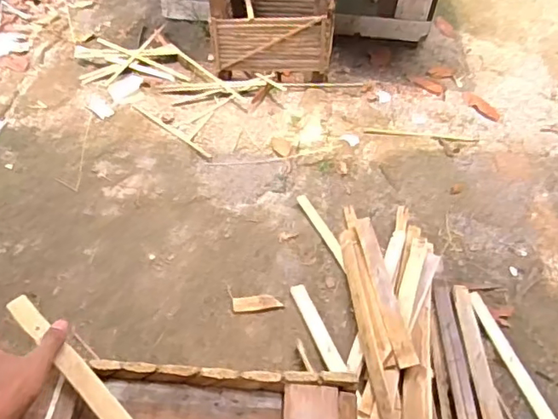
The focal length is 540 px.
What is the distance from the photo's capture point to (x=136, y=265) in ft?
3.799

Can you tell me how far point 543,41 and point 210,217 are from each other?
147.1 centimetres

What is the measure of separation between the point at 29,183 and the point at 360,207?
835mm

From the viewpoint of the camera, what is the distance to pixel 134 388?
59.4 centimetres

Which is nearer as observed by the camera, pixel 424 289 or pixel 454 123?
pixel 424 289

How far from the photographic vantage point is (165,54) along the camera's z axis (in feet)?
5.887

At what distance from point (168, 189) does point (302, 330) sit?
0.516m

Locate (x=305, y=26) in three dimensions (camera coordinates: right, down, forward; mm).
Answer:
(74, -529, 1575)

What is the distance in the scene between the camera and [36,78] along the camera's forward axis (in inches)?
65.35

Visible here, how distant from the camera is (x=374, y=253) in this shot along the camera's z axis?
45.53 inches

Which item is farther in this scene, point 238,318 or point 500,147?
point 500,147

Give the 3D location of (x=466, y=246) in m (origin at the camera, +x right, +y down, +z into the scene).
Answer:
(0.420, 0.083, 1.267)

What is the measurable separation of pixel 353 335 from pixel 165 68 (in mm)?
1115

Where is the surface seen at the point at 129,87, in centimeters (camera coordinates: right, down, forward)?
(-47.4, -38.6, 166.9)

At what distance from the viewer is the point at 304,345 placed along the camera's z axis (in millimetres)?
1035

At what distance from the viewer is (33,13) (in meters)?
1.997

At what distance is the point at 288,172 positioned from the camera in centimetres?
141.0

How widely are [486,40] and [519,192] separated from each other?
2.663 feet

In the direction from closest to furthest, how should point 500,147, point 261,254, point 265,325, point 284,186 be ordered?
point 265,325, point 261,254, point 284,186, point 500,147

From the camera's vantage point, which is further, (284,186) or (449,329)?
(284,186)

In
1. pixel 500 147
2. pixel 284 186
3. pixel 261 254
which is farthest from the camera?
pixel 500 147

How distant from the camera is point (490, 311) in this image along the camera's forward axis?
1.145 metres

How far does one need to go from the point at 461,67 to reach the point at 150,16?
113.5cm
